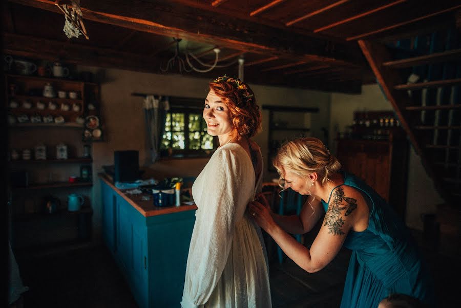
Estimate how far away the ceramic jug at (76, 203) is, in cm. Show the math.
Opposite edges: (75, 193), (75, 211)
Real size: about 25.3 cm
Size in pixels = 211 - 193 = 18 px
Focal length: about 290 px
Distance = focal length * real size / size in pixels = 290 * 25.3 / 18 = 407.6 cm
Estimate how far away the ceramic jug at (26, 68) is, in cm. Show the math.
Opposite edges: (14, 65), (36, 69)
Real size: about 28.8 cm
Size in pixels = sqrt((36 - 14)^2 + (69 - 65)^2) = 22 px
Distance = focal length * real size / size in pixels = 290 * 28.8 / 22 = 379.6 cm
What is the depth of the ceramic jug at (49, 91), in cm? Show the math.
Opposite edges: (49, 82), (49, 98)
Real size: about 19.7 cm
Size in pixels = 98 - 82 = 16 px
Distance = focal length * real size / size in pixels = 290 * 19.7 / 16 = 357.1 cm
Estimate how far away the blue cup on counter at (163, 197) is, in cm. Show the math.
Opposite edges: (152, 197), (175, 197)
Real size: about 19.8 cm
Size in pixels = 175 - 152 = 23 px
Distance = focal length * real size / size in pixels = 290 * 19.8 / 23 = 249.7 cm
